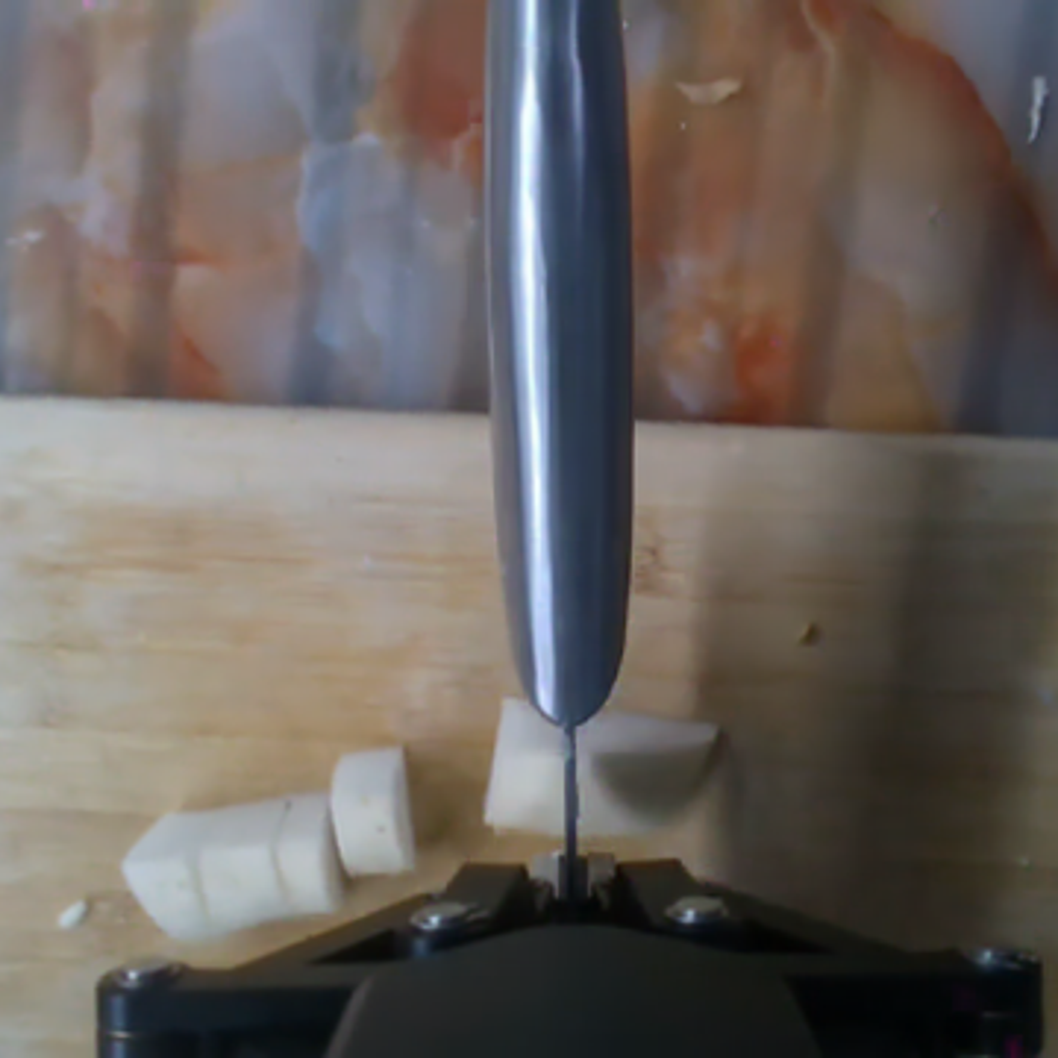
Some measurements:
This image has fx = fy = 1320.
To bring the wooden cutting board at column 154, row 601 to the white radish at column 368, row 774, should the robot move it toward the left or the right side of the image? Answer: Right
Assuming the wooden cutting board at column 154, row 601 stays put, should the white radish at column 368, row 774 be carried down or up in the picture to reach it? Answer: Up
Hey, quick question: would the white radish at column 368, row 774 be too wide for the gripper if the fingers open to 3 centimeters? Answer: No
